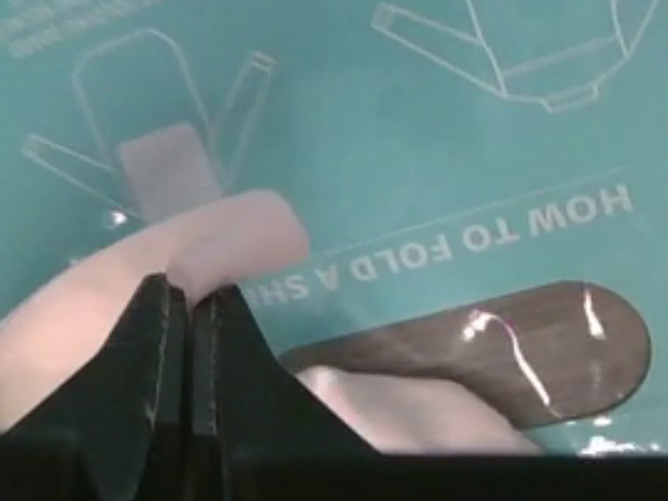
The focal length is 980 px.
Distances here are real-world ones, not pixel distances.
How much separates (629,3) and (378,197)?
0.195 ft

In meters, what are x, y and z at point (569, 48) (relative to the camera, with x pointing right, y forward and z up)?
(0.044, 0.186, 0.038)

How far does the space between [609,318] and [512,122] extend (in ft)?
0.15

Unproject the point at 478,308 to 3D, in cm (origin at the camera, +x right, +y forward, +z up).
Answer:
(2.9, 20.7, -1.2)

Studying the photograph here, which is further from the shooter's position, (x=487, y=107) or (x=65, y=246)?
(x=65, y=246)

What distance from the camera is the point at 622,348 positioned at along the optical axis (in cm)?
20.5

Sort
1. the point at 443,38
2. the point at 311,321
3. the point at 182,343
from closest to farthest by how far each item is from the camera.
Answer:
the point at 182,343, the point at 443,38, the point at 311,321

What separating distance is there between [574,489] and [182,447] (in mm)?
56

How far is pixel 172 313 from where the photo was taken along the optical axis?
0.408 ft

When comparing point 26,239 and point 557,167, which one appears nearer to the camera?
point 557,167

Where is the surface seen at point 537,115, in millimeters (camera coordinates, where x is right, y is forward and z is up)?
(38, 191, 26)

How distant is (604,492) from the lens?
3.6 centimetres

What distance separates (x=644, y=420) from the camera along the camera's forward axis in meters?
0.21

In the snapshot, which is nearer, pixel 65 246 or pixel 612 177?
pixel 612 177

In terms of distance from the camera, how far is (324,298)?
0.692 ft

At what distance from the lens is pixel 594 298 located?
0.20m

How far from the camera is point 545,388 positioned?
21.0 cm

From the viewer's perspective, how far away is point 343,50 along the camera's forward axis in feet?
0.63

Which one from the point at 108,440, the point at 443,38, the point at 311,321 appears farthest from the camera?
the point at 311,321

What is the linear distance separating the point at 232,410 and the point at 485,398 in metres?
0.13

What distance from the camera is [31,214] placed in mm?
215

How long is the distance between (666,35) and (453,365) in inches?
3.08
